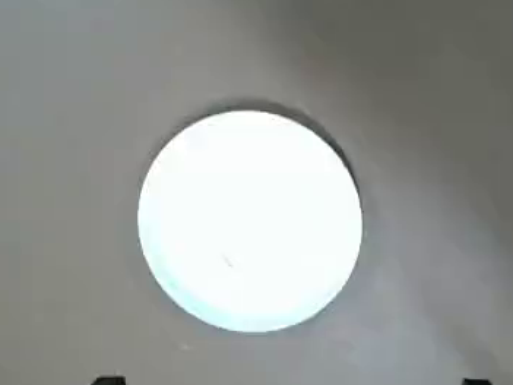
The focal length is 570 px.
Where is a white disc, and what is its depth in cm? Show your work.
Location: (252, 218)
Edge pixels: (138, 221), (361, 221)
Apparent size = 361 - 138 = 223 px
Actual size ~ 18.6 cm
Depth = focal length * actual size / apparent size = 570 * 18.6 / 223 = 47.5 cm
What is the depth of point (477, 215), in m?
0.476
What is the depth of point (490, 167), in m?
0.468
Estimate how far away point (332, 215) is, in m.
0.474
